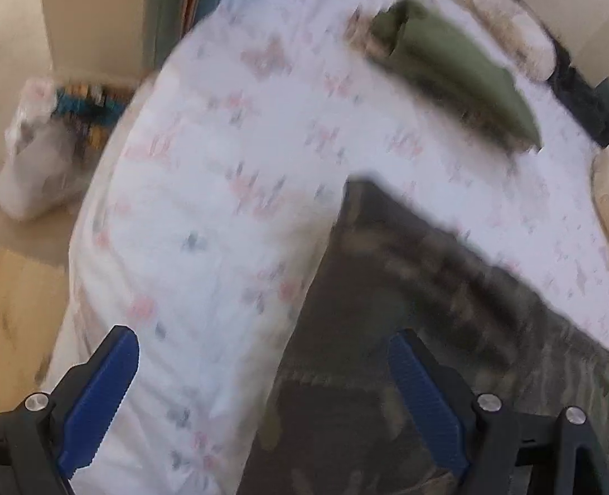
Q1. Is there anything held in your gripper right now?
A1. No, my gripper is open and isn't holding anything.

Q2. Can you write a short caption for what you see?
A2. Dark camouflage fabric and a folded green cloth lie on a white floral sheet.

Q3. What's the as-the-crow-flies distance from the olive-green garment @ (450,70) to the floral bed sheet @ (216,148)?
A3. 32.0 cm

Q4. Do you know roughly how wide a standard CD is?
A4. About 12 centimetres

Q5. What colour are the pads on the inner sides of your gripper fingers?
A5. Dark blue

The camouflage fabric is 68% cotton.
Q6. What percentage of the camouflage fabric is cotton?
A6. The camouflage fabric is 68% cotton.

Q7. How far away does the spot at pixel (317,96) sit from the point where this was shot?
A7. 35.5 cm

